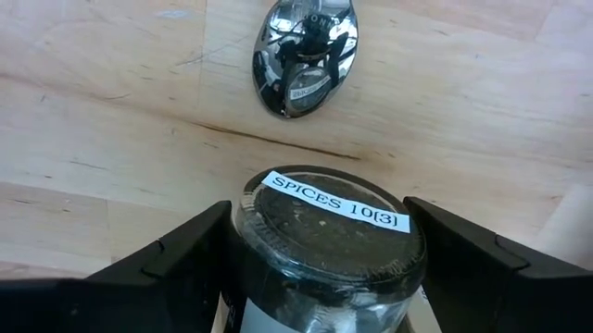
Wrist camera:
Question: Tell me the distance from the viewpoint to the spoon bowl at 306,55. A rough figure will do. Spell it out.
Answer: Ten centimetres

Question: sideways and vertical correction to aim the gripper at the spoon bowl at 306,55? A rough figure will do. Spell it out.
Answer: Left: one centimetre, up: five centimetres

